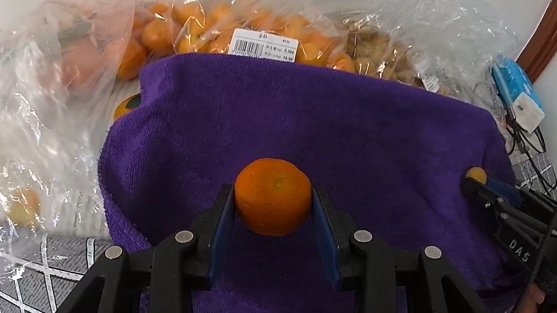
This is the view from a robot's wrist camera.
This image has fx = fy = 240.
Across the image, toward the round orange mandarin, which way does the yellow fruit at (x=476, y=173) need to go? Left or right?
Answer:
Left
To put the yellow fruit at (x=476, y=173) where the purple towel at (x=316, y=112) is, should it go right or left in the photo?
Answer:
Left
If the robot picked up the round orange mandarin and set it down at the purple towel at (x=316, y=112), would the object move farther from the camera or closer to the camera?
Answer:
Farther
